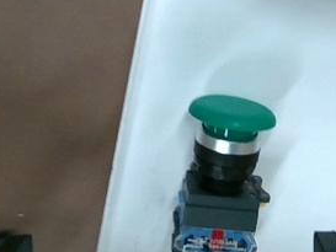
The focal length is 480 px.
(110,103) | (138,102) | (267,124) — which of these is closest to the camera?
(267,124)

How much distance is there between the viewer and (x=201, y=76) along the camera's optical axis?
235 millimetres

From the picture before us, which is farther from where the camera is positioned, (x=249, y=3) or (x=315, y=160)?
(x=315, y=160)

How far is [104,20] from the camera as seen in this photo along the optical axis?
0.991ft

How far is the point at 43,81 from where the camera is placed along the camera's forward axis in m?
0.313

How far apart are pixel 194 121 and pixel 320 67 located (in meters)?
0.070

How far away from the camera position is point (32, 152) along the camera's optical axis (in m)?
0.326

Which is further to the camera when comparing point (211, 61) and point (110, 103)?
point (110, 103)

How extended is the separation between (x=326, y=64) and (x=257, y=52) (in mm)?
36

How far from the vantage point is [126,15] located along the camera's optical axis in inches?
11.85

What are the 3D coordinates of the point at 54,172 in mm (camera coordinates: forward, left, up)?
(330, 75, -30)

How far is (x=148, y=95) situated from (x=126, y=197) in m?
0.054

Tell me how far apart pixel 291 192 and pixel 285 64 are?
6.8 centimetres

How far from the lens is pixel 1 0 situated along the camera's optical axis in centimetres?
29.8

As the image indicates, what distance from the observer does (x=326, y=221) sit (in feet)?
0.846

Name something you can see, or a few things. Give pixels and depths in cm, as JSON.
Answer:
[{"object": "button", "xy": [224, 182], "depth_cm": 21.7}]

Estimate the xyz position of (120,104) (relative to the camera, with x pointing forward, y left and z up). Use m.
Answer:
(0.318, 0.031, 0.014)

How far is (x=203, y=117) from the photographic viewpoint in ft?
0.700
